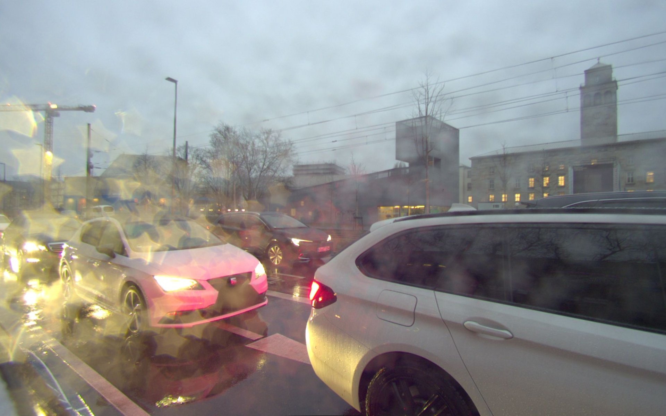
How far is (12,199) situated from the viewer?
161 ft

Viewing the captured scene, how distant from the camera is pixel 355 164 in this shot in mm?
26051

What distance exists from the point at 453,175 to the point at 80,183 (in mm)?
42489

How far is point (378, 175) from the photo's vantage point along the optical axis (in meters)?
47.1

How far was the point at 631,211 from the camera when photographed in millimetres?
1556

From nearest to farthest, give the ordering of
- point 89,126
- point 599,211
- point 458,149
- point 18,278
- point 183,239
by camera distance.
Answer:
point 599,211, point 183,239, point 18,278, point 89,126, point 458,149

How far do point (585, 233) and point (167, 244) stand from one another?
5.84 m

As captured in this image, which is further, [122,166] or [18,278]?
[122,166]

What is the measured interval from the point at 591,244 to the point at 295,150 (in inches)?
3059

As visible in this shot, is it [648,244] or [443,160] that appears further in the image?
[443,160]

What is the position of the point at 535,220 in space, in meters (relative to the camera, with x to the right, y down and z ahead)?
(1.09, 0.07, 1.82)

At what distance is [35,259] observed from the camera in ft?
28.8

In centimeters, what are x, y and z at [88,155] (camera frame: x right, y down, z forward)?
(-2322, -489, 3360)

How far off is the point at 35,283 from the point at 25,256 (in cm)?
73

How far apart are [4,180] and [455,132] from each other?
218 feet

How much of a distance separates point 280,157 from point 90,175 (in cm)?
4827

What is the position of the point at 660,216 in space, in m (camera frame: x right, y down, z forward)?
(1.41, 0.04, 1.46)

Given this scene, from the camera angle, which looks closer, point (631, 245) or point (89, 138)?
point (631, 245)

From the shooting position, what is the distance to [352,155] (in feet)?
85.7

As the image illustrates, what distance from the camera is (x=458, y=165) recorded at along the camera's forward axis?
161ft

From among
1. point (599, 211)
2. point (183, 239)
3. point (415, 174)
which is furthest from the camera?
point (415, 174)

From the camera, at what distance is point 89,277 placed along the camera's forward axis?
5.35 metres

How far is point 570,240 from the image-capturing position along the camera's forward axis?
1.69 metres
